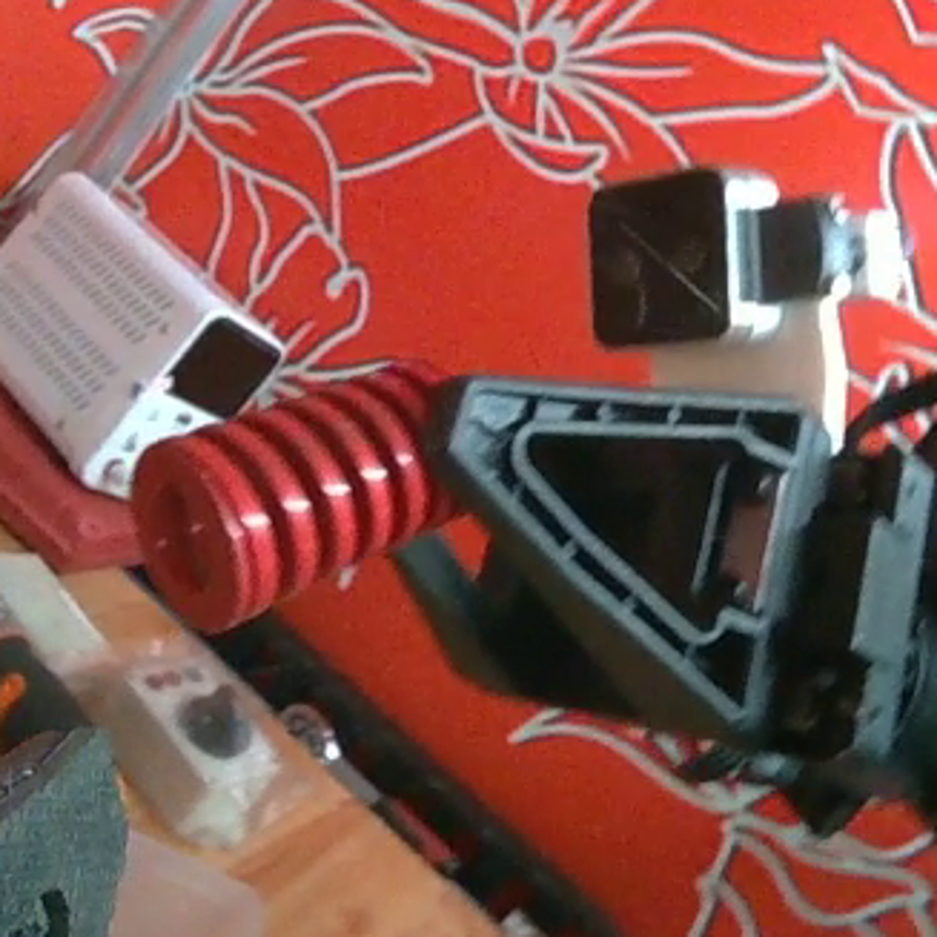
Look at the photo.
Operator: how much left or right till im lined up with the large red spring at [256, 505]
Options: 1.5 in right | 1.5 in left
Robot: 1.5 in left
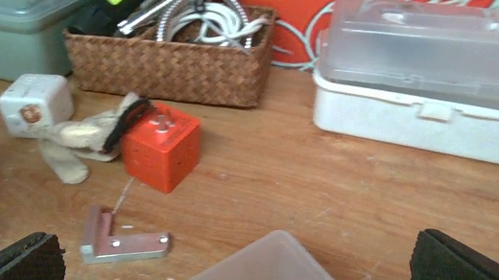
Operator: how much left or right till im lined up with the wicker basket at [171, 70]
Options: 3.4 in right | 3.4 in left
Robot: 3.4 in left
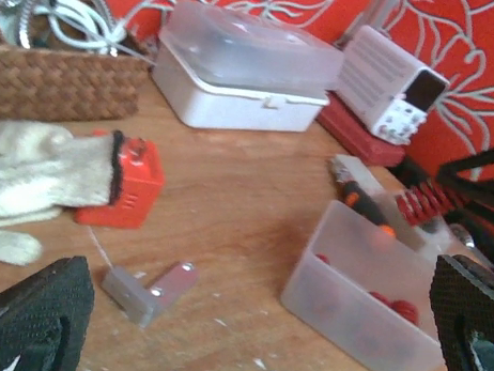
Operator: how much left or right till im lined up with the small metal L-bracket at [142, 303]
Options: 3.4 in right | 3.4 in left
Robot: 3.4 in left
